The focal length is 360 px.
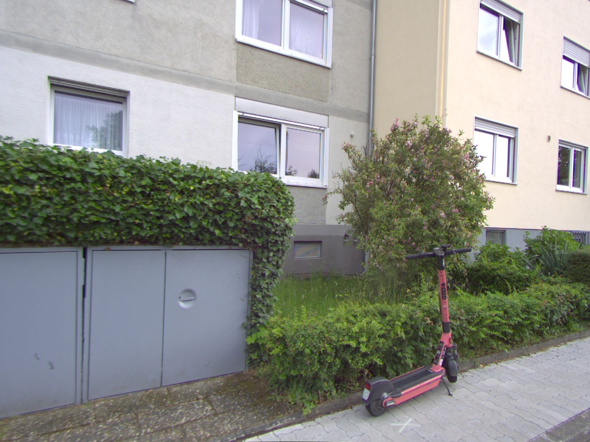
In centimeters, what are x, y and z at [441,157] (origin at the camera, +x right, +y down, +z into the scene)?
(220, -92, 549)

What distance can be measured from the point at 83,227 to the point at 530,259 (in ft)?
23.7

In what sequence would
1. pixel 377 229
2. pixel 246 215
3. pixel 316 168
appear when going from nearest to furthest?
pixel 246 215 < pixel 377 229 < pixel 316 168

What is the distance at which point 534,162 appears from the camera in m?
9.74

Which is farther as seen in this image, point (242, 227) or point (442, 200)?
point (442, 200)

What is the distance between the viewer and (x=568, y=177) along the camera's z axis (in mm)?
11190

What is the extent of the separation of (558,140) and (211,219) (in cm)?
1132

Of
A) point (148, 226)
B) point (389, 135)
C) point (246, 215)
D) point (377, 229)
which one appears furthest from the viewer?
point (389, 135)

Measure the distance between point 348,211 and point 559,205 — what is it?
23.1ft

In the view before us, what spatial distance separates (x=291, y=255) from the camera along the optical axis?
27.2 ft

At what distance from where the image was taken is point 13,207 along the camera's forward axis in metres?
2.30

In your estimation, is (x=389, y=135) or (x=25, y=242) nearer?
(x=25, y=242)

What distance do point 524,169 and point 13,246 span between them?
35.1 ft

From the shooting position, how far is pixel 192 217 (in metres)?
2.88

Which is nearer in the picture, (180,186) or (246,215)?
(180,186)

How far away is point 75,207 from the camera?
2.48 m

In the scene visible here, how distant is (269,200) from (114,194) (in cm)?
124

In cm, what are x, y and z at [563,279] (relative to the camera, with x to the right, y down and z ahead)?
(392, 82, 535)

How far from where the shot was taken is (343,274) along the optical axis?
894 cm

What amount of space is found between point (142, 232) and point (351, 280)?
17.9ft

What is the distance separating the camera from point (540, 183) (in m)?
9.95

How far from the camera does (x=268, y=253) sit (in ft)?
10.8

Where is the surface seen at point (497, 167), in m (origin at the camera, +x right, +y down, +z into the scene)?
(5.62, -1.44, 10.17)
